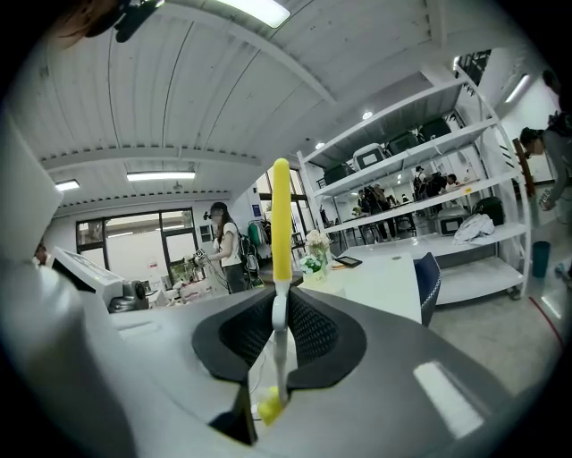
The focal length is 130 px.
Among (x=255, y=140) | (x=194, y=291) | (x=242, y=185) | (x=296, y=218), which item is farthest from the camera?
(x=296, y=218)

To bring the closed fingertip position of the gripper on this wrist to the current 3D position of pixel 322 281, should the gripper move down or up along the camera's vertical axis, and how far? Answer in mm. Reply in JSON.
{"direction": "down", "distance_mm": 252}

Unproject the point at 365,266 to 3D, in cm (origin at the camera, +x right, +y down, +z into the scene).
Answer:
(50.5, 24.6, 75.3)

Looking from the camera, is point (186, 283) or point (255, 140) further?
point (186, 283)

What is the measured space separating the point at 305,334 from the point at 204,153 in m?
2.852

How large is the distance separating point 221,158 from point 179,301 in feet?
11.082

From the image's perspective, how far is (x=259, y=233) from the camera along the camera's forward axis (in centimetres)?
417.8

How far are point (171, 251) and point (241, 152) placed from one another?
3.250 metres

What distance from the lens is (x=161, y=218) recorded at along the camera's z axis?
3.048 m

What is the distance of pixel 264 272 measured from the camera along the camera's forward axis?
3.420 m

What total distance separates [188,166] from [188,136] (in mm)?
903

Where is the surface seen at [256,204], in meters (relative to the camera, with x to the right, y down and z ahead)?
(-1.080, -0.835, 4.930)

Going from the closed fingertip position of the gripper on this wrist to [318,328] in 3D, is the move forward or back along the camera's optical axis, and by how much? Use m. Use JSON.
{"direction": "back", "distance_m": 0.042}

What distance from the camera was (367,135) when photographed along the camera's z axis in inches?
45.79

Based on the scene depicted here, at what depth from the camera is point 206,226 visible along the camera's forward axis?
3.318 metres

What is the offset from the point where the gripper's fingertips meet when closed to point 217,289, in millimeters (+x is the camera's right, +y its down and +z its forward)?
(-1765, 1594, 3049)

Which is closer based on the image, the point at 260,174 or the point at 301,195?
the point at 260,174

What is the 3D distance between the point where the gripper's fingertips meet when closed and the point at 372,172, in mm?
1324

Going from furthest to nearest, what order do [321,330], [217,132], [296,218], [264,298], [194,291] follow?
[296,218]
[194,291]
[217,132]
[264,298]
[321,330]

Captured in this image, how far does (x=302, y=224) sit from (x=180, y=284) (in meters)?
5.519

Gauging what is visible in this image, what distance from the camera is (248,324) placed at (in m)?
0.070

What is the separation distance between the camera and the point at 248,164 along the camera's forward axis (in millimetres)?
2718

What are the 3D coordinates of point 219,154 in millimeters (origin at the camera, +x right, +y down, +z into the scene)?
(-1264, -1397, 2274)

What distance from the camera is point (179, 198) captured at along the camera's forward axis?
10.586ft

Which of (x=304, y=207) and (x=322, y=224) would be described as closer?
(x=322, y=224)

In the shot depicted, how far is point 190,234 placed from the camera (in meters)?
3.557

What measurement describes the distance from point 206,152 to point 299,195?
5.506 metres
